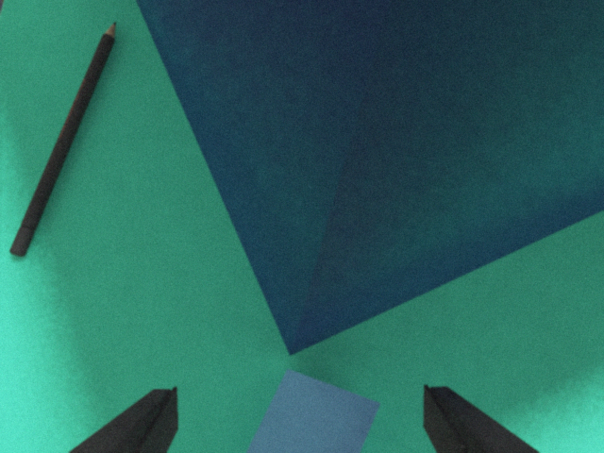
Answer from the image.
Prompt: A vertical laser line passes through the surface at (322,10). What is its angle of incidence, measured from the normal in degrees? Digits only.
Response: 90

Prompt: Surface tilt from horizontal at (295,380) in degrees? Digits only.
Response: 66

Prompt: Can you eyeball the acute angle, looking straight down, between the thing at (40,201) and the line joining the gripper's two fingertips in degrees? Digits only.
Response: 77

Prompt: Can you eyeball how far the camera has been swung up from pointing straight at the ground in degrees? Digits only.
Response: 19

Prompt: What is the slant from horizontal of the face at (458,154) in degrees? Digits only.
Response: 90

